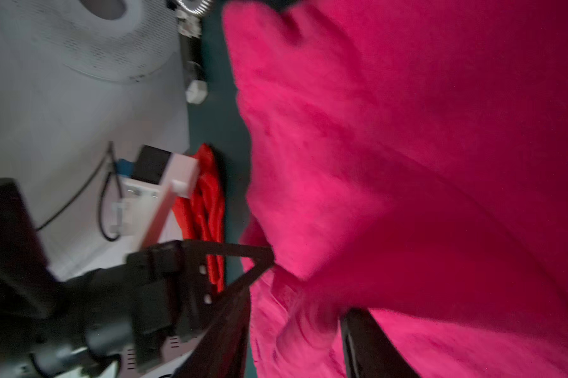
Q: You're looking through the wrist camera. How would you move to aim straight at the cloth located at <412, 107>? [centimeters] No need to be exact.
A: Right by 6 cm, up by 7 cm
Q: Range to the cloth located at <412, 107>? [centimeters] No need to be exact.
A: Approximately 10 cm
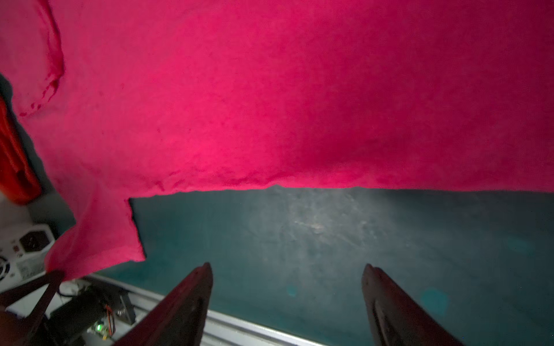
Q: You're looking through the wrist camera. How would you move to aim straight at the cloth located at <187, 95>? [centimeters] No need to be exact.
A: Left by 9 cm, up by 7 cm
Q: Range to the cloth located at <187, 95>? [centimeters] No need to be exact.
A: Approximately 18 cm
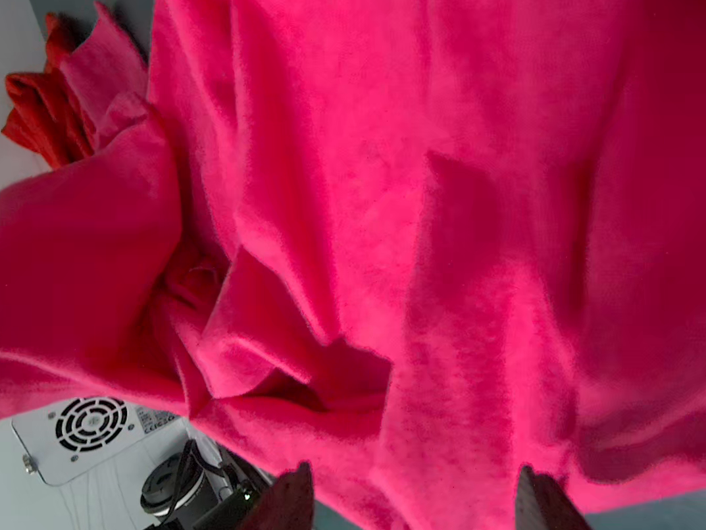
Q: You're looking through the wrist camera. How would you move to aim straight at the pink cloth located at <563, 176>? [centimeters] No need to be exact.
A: Right by 3 cm, up by 6 cm
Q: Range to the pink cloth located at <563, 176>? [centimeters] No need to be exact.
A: Approximately 8 cm
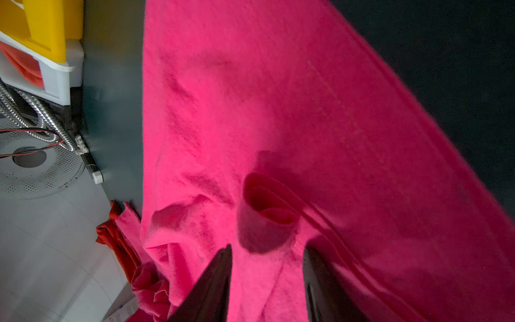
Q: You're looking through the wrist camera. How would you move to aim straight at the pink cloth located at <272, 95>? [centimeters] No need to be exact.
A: Right by 1 cm, up by 7 cm
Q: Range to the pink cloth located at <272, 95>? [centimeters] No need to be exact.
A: Approximately 9 cm
